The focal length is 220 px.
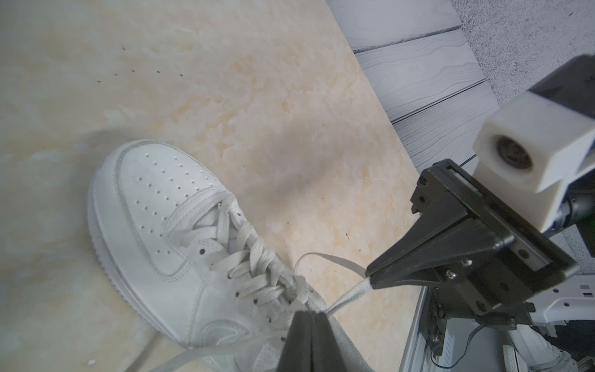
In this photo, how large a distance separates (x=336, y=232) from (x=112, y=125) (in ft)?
0.94

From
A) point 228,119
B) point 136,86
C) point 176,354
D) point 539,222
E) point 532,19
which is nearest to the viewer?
point 539,222

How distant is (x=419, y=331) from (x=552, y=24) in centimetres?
62.2

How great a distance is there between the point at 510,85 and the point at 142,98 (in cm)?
70.9

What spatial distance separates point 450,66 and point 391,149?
23.2 centimetres

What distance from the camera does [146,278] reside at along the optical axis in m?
0.15

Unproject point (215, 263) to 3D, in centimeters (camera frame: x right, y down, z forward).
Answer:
(-5.6, 5.0, 14.8)

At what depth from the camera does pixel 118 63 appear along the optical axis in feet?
0.73

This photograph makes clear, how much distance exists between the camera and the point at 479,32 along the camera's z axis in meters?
0.49

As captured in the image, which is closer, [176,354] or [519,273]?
[519,273]

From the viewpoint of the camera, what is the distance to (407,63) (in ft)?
1.86

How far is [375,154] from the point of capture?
48.4 cm

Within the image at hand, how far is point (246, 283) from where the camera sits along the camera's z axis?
142 millimetres

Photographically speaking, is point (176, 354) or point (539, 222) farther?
point (176, 354)

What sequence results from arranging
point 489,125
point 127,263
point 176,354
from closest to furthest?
point 489,125, point 127,263, point 176,354

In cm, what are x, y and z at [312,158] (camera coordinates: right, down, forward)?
(2.6, -4.1, 35.2)

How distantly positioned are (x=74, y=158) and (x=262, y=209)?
16.9cm

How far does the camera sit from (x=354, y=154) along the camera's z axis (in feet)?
1.42

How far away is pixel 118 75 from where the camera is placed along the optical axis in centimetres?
21.8

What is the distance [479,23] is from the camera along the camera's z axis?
48.3 cm

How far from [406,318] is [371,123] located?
393mm

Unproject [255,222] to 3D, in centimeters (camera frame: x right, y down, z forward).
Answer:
(-4.9, 4.2, 25.4)

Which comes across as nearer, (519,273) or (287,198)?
(519,273)
